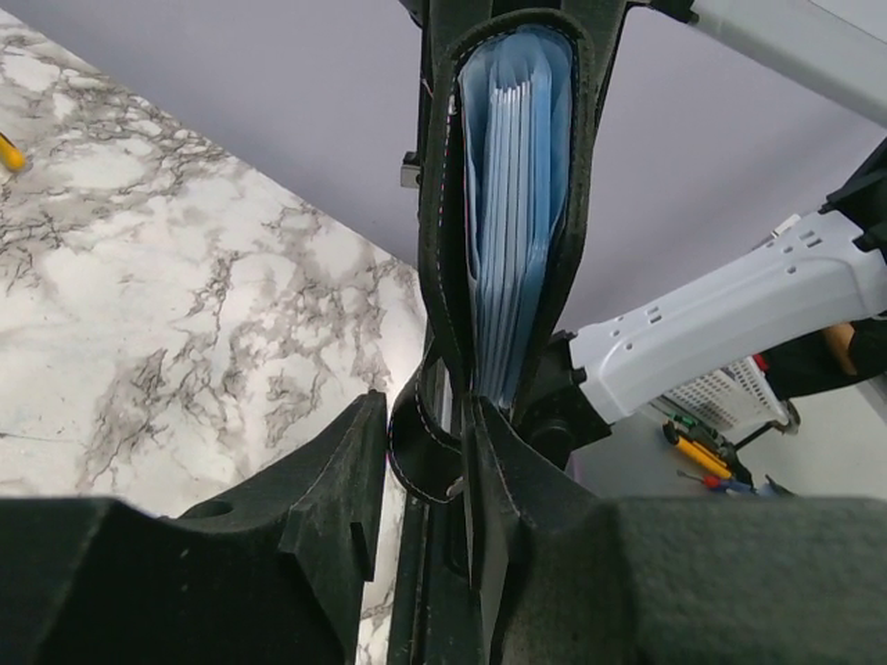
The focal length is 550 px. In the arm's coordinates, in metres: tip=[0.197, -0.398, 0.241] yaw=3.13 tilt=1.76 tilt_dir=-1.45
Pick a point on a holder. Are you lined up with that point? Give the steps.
Holder: at (440, 250)
Where the gripper would land if lowered vertically: below the picture
Offset right in the picture: about -0.028 m
Offset up in the picture: about -0.015 m (measured parallel to the ground, though from here the point appears above the landing spot)
Picture right, in the arm's axes = (cos(yaw), sin(yaw)) = (cos(3.13), sin(3.13)) = (-1.000, 0.012)
Picture up, in the arm's axes = (-sin(yaw), cos(yaw)) = (-0.012, -1.000)
Move = offset right * picture right + offset up * picture up = -0.028 * (-1.000, 0.012) + (-0.015) * (-0.012, -1.000) = (0.028, 0.015) m
Target = tip + move = (0.197, -0.398) + (0.028, 0.015) = (0.225, -0.383) m
Distance to move = sqrt(0.028^2 + 0.015^2) = 0.032 m
Lined up (within 0.02 m)? 0.032 >= 0.02, so no
